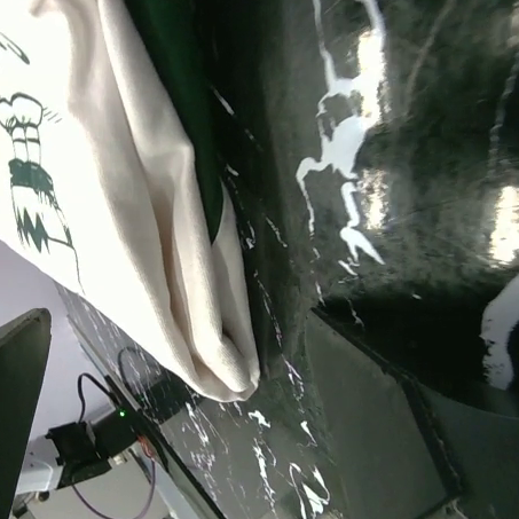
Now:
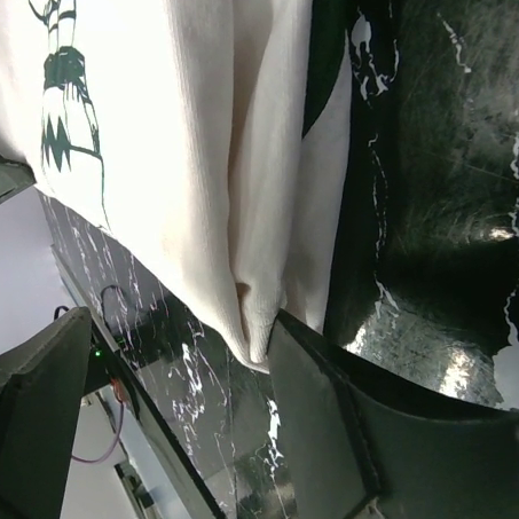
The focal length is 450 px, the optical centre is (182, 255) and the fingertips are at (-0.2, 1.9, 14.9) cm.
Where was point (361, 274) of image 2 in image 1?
[275, 355]
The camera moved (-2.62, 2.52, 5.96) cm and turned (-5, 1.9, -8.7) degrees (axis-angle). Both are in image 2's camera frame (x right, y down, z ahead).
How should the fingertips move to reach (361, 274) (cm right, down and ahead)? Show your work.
Same point in image 1: (275, 355)
Lens distortion: small
Corrected for the turn = (275, 355) rotated by (5, -1.9, 8.7) degrees = (245, 326)
Parallax in x = 245 - 361 = -116 px
Pixels from centre = 245 - 182 = 63 px
Depth = (focal length * move right - pixels from centre * move ahead) / parallax = (450 * (-2.62) - 63 * 5.96) / (-116) = (-1179 - 375.48) / (-116) = -1554.48 / (-116) = 13.4 cm
Right of the camera = (x - centre x) * depth / focal length = (361 - 182) * 13.4 / 450 = 5.3 cm
Down from the camera = (y - centre y) * depth / focal length = (274 - 255) * 13.4 / 450 = 0.6 cm
From the fingertips = (right, down, depth) - fingertips = (5.3, 0.6, 13.4) - (-0.2, 1.9, 14.9) = (5.5, -1.3, -1.5) cm
Between the fingers? no
